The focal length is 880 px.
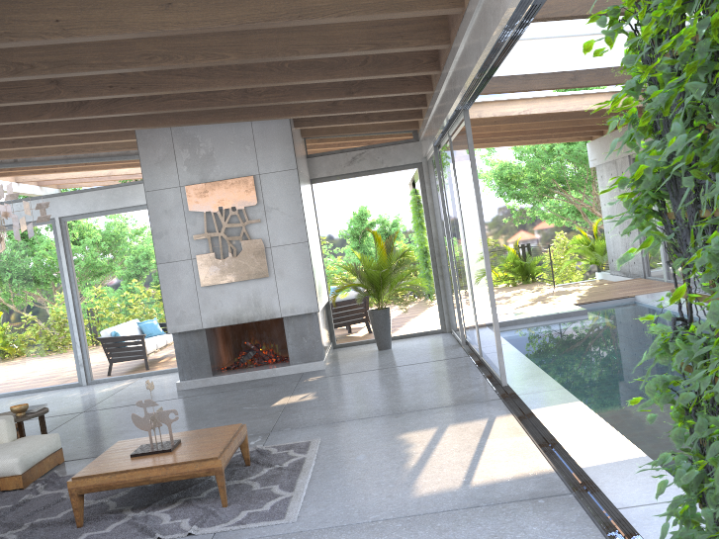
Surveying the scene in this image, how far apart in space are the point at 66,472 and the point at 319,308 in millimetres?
4770

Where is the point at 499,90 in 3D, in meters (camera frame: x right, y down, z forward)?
(1.95, -2.49, 12.26)

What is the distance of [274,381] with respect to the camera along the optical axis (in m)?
11.3

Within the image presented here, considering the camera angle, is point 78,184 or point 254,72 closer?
point 254,72

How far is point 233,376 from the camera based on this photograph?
1169cm

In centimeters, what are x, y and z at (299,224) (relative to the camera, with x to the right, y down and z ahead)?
(-80, -60, 1160)

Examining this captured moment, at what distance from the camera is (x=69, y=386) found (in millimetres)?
13884

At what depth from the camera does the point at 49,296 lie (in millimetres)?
13874

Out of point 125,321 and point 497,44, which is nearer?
point 497,44

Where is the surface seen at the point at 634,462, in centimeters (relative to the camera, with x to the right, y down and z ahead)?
(173, 122, 550)

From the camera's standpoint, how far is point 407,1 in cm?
620

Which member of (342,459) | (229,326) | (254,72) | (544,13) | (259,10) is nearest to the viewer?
(259,10)

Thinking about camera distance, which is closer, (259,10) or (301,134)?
(259,10)

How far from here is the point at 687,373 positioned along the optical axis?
2.60 metres

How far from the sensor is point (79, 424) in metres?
10.1

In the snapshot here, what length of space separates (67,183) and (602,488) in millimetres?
10895

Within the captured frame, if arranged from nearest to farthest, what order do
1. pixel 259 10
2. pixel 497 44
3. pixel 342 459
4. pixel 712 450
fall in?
pixel 712 450, pixel 497 44, pixel 259 10, pixel 342 459

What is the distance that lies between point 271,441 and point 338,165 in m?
6.74

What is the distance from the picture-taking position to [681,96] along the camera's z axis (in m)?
2.26

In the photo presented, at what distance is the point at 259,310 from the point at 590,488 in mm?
7125

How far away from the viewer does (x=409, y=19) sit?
7.37m

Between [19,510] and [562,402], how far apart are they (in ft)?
14.6

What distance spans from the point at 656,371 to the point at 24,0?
21.1ft
